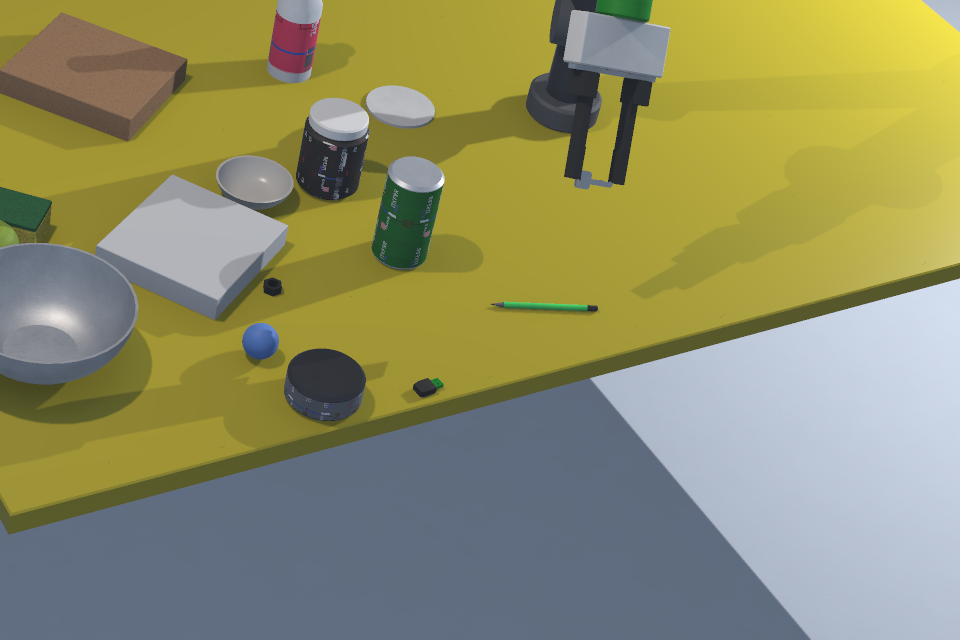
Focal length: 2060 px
the USB stick located at <427, 386> z distance from camera = 2.3 m
the can located at <407, 212> z distance from camera = 2.4 m
the box located at <93, 76> z distance from camera = 2.5 m
pixel <359, 444> z distance from camera = 3.1 m
pixel <439, 89> z distance from camera = 2.7 m
pixel <329, 143> z distance from camera = 2.4 m
